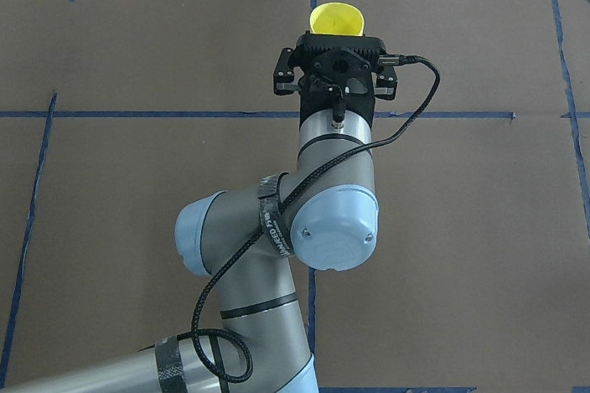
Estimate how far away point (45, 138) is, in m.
0.88
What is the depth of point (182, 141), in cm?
88.5
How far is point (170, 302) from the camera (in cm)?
79.4
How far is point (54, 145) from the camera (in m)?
0.88
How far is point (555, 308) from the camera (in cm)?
79.5
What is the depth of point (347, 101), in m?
0.58
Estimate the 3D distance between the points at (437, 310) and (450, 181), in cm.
19.0
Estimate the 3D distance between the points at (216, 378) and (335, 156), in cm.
22.4
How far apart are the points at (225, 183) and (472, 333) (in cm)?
40.5
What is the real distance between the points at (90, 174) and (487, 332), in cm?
60.5
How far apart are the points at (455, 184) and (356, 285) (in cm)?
21.0
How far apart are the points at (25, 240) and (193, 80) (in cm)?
33.8
